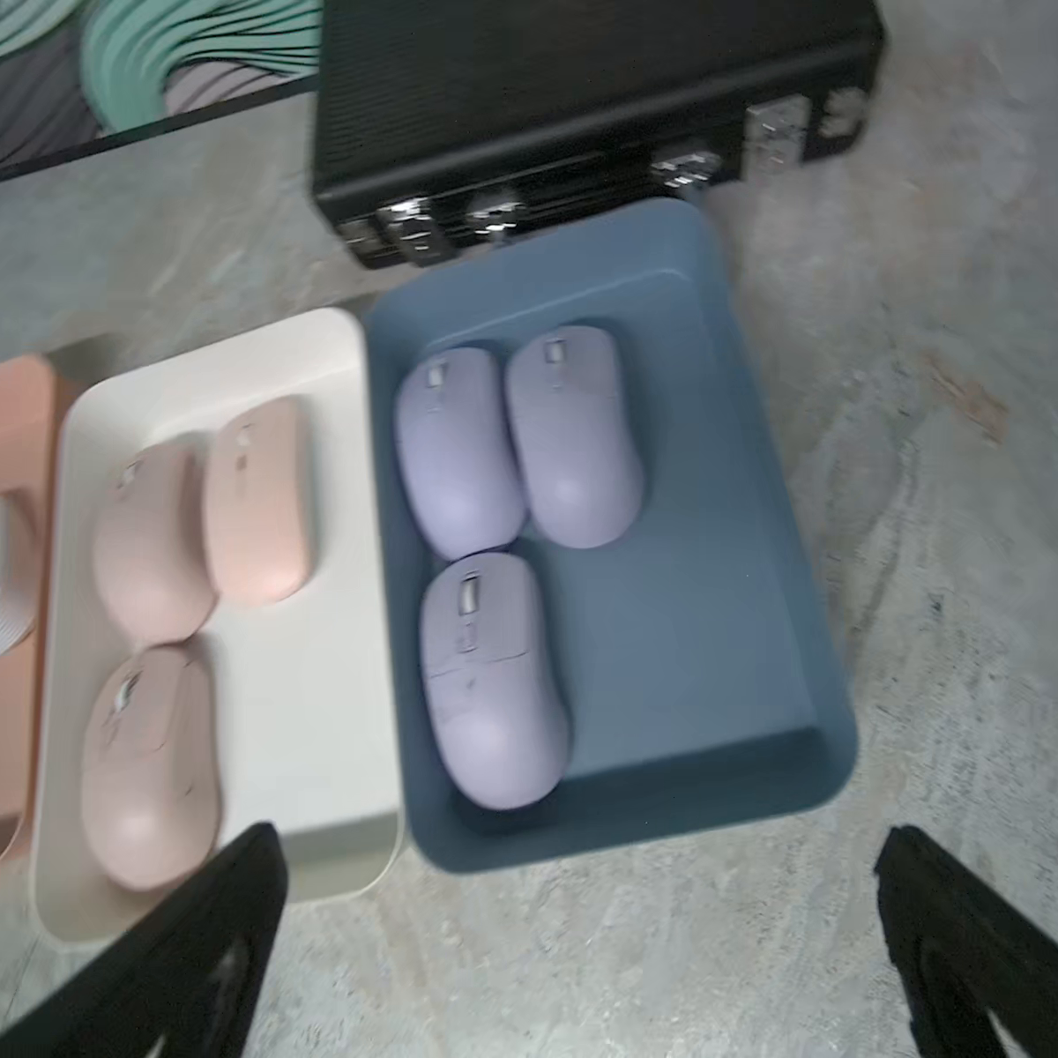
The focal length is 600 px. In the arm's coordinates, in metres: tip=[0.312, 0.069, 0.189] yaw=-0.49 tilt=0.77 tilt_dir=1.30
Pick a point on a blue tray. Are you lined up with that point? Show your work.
Blue tray: pixel (696, 670)
Where the gripper would land, going straight down: (655, 767)
Offset right in the picture ≈ 0.020 m
Offset up in the picture ≈ 0.040 m
Picture right, in the arm's axes = (cos(yaw), sin(yaw)) = (cos(-0.49), sin(-0.49)) = (0.882, -0.471)
Picture up, in the arm's axes = (-sin(yaw), cos(yaw)) = (0.471, 0.882)
Move = offset right · picture right + offset up · picture up = 0.020 · (0.882, -0.471) + 0.040 · (0.471, 0.882) = (0.036, 0.026) m
Goal = tip + move = (0.312, 0.069) + (0.036, 0.026) = (0.348, 0.095) m
Distance to move = √(0.036² + 0.026²) = 0.044 m
Lined up (within 0.02 m)? 0.044 ≥ 0.02, so no
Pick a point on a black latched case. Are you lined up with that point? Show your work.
Black latched case: pixel (502, 115)
Where the gripper would land, going straight down: (655, 767)
Offset right in the picture ≈ -0.065 m
Offset up in the picture ≈ 0.296 m
Picture right, in the arm's axes = (cos(yaw), sin(yaw)) = (cos(-0.49), sin(-0.49)) = (0.882, -0.471)
Picture up, in the arm's axes = (-sin(yaw), cos(yaw)) = (0.471, 0.882)
Move = offset right · picture right + offset up · picture up = -0.065 · (0.882, -0.471) + 0.296 · (0.471, 0.882) = (0.082, 0.292) m
Goal = tip + move = (0.312, 0.069) + (0.082, 0.292) = (0.394, 0.361) m
Distance to move = √(0.082² + 0.292²) = 0.303 m
Lined up (within 0.02 m)? 0.303 ≥ 0.02, so no
